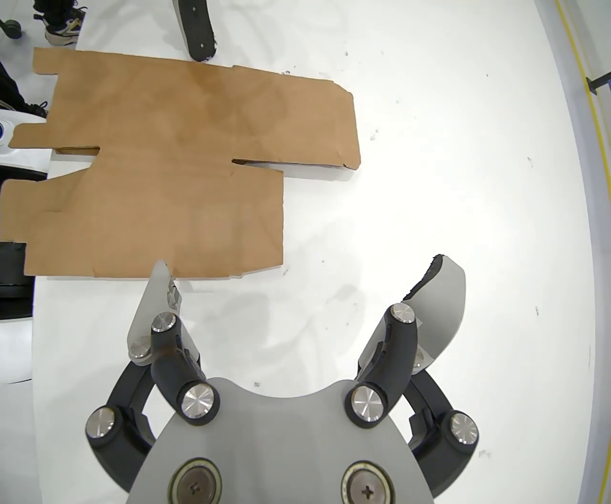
> Between the surface at (98, 254) and the surface at (38, 256), what's the distance?
It comes to 1.4 inches.
> Is the surface at (98, 254) more remote from the camera than the surface at (349, 325)? Reply YES or NO.
NO
> Based on this photo, what's the distance between the surface at (339, 284) and the surface at (196, 308)?
It's about 4.2 inches.
